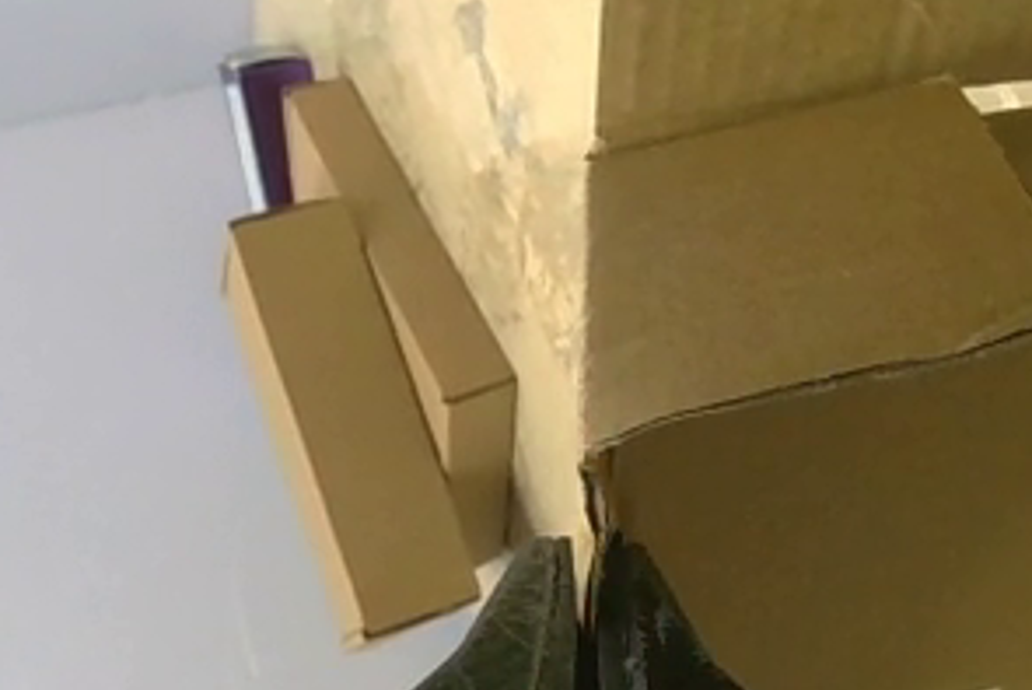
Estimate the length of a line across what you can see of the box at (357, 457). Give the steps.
Real span: about 17.7 cm
Opposite edges: (274, 216), (414, 620)
Apparent span = sqrt((414 - 274)^2 + (620 - 216)^2) = 428 px
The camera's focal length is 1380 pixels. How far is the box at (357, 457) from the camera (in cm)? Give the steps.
Depth = focal length * real span / apparent span = 1380 * 17.7 / 428 = 57.1 cm
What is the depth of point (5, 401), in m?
0.773
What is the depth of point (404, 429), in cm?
56.7
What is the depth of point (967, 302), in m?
0.133
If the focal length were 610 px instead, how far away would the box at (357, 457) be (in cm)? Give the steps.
Depth = focal length * real span / apparent span = 610 * 17.7 / 428 = 25.2 cm
